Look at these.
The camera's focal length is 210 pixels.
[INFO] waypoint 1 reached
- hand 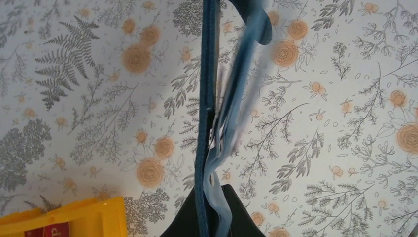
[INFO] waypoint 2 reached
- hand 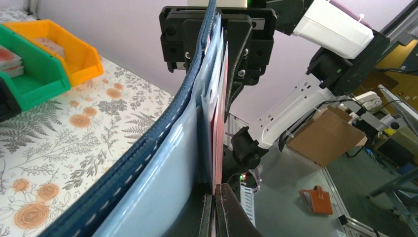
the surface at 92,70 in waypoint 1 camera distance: 13.1 inches
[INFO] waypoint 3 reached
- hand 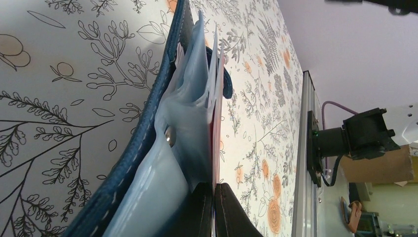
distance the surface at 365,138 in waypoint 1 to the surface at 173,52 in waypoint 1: 11.6 inches
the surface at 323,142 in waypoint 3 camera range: 18.3 inches
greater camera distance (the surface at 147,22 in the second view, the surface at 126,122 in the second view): The surface at 147,22 in the second view
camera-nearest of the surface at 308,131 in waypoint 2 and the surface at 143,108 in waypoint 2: The surface at 143,108 in waypoint 2
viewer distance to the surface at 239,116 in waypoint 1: 12.0 inches
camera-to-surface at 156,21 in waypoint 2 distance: 27.5 inches
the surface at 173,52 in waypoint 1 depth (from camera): 12.7 inches
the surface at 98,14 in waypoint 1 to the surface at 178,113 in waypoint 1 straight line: 8.3 inches
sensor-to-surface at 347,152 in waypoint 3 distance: 17.5 inches
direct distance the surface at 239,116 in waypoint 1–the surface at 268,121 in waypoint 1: 1.6 inches
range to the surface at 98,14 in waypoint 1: 13.4 inches
